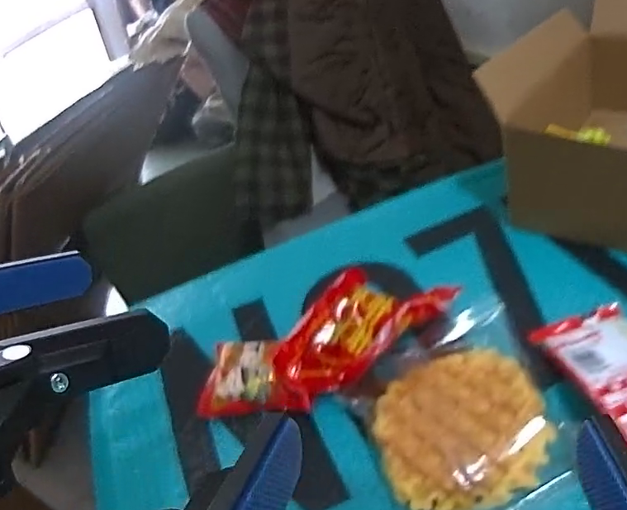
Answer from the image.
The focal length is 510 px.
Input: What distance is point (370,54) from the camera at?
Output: 83.2 cm
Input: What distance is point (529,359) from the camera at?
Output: 25.8 cm
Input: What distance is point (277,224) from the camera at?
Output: 87.7 cm
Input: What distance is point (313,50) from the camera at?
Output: 79.3 cm
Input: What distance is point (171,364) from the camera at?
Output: 33.7 cm
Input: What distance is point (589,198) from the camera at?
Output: 28.8 cm
